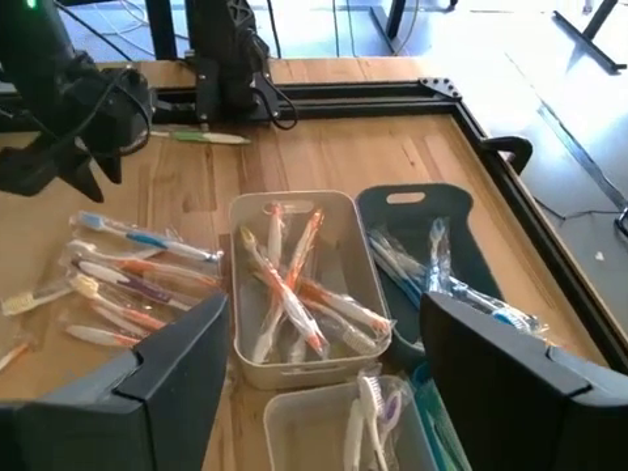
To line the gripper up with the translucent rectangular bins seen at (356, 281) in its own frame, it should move 5.7 centimeters to the right and 14.8 centimeters down.
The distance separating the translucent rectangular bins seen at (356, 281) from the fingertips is 34.5 centimeters.
